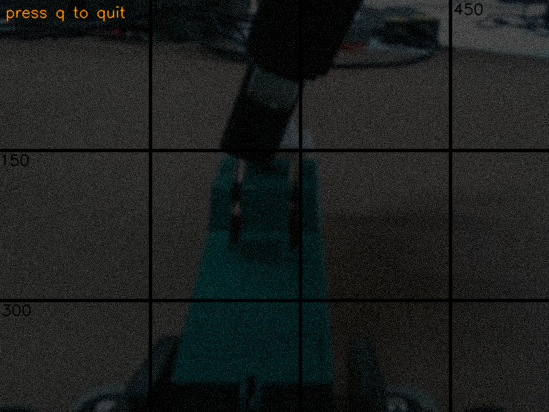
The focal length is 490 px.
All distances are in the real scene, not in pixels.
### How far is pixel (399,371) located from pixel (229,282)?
2.6 in

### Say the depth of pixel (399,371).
6.6 in

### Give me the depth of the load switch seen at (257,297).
6.1 in

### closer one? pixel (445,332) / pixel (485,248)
Pixel (445,332)

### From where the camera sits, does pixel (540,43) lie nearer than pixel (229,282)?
No

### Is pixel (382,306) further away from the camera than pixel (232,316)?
Yes

